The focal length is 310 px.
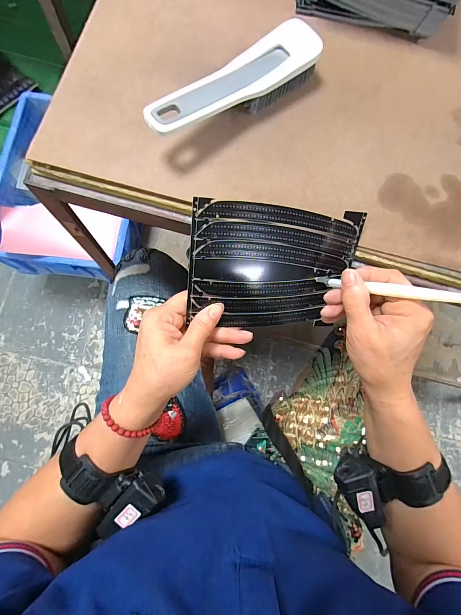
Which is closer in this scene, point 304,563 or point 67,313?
point 304,563

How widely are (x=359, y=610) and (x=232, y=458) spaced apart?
185mm

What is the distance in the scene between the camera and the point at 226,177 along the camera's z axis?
300 mm

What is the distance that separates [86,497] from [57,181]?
296 mm

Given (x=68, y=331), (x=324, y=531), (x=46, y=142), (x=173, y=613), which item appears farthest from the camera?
(x=68, y=331)

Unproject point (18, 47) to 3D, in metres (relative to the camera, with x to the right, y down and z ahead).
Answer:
(-0.752, -0.921, 1.101)

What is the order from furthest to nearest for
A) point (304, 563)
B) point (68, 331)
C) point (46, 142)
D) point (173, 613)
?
point (68, 331) → point (46, 142) → point (304, 563) → point (173, 613)

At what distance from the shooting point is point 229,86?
0.285 meters

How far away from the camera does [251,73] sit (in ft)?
0.963

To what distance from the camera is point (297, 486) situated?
1.223 feet

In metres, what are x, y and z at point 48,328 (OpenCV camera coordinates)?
(-0.593, 0.068, 1.009)

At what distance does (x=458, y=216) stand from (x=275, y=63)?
0.237 m

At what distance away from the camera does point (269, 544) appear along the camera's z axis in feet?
0.796

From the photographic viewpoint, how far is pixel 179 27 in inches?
13.15

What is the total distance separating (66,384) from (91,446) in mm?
801

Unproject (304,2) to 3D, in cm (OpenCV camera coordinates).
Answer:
(8.4, -34.4, 35.1)

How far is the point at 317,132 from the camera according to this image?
32.3cm

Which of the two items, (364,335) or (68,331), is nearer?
(364,335)

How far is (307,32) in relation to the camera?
306mm

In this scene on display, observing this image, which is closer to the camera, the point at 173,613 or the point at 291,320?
the point at 173,613

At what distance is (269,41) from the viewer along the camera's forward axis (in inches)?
12.05

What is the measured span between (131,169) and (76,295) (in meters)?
0.854

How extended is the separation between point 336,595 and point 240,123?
40.7 centimetres
